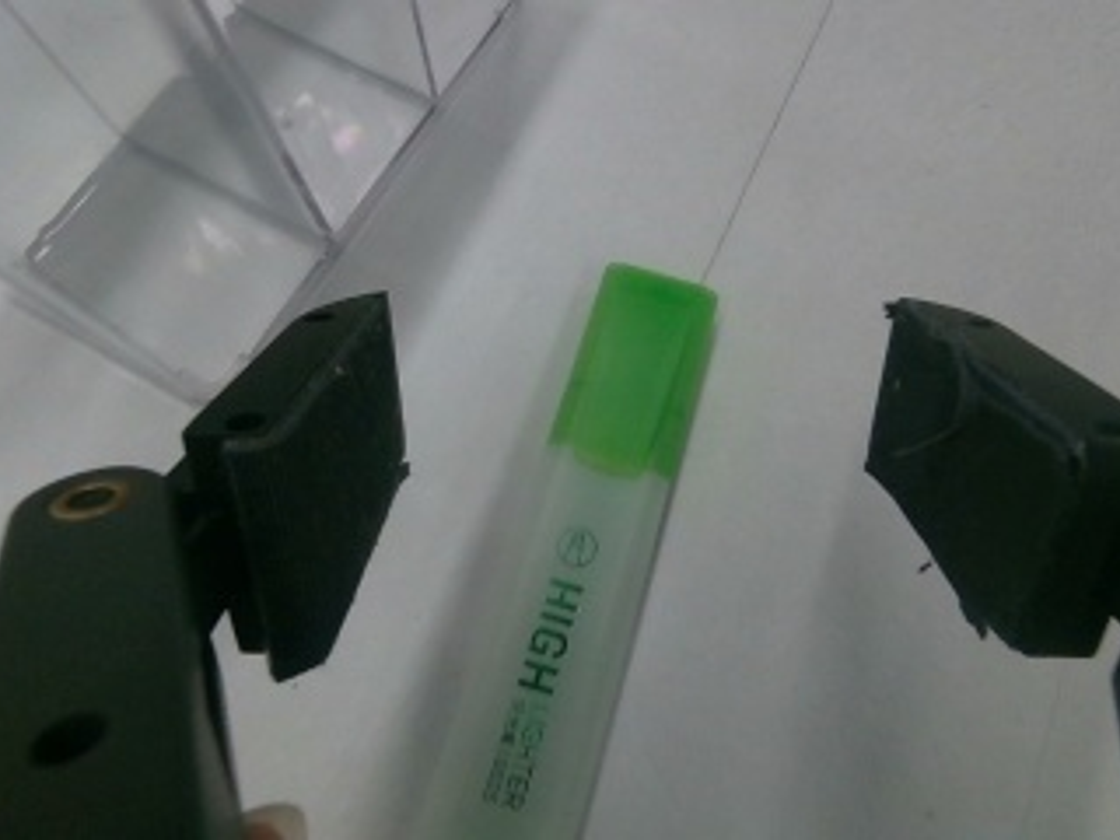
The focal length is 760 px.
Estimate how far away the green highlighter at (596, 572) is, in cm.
13.3
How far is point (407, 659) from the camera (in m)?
0.14
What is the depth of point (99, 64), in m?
0.18
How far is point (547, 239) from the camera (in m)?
0.17
